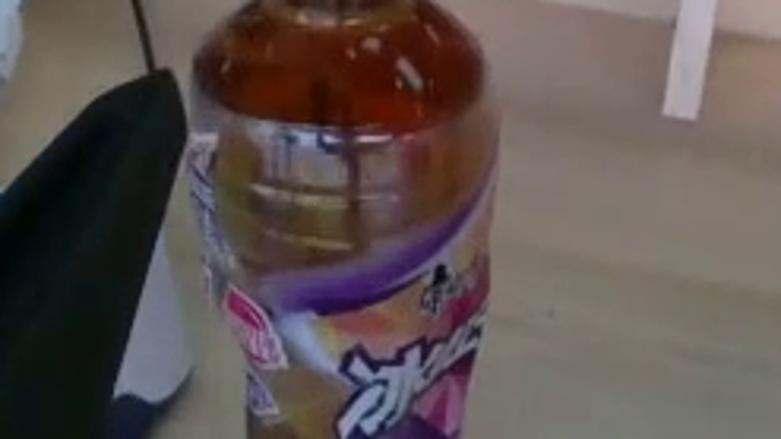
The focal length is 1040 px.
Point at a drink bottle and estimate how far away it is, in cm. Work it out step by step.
Location: (343, 273)
Edge pixels: (203, 251), (488, 251)
Size in pixels = 488 - 203 = 285 px
Real size ≈ 5.6 cm
Distance from the camera = focal length * real size / size in pixels = 1040 * 5.6 / 285 = 20.4 cm
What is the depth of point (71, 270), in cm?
9.2
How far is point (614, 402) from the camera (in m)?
0.380
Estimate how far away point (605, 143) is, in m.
0.514
